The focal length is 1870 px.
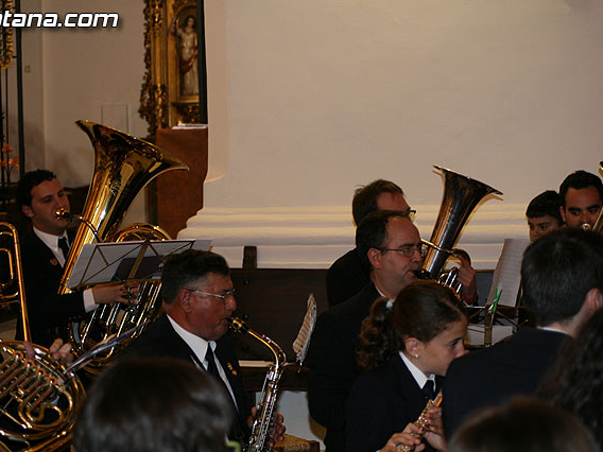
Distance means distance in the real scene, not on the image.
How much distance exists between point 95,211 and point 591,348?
20.5 ft

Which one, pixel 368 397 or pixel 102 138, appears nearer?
pixel 368 397

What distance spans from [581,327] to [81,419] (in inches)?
44.8

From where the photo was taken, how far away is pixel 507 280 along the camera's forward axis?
823cm

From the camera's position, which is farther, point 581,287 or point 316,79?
point 316,79

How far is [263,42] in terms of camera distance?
36.9 ft

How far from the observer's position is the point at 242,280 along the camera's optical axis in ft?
34.2

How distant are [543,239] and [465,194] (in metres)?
4.43

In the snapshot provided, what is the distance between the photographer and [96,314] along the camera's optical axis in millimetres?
9390

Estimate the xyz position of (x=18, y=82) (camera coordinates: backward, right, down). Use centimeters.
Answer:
(-1958, -296, -150)

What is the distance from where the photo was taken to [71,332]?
372 inches

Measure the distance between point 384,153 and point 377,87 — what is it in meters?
0.39

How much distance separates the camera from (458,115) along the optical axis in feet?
36.3

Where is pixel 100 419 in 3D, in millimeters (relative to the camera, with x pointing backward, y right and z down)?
(-2816, -303, 291)

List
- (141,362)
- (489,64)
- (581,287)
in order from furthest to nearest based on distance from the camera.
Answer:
(489,64) > (581,287) > (141,362)

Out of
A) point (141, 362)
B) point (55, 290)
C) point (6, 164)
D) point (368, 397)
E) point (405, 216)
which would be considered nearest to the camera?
point (141, 362)

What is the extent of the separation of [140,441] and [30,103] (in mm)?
23091

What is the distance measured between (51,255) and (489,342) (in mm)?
2551

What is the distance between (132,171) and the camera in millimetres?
9617

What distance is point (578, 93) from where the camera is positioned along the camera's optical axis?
35.8 ft

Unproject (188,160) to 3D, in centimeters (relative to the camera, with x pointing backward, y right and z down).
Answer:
(-1262, -76, -44)

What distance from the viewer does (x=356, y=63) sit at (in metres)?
11.1

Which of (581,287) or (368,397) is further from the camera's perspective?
(368,397)
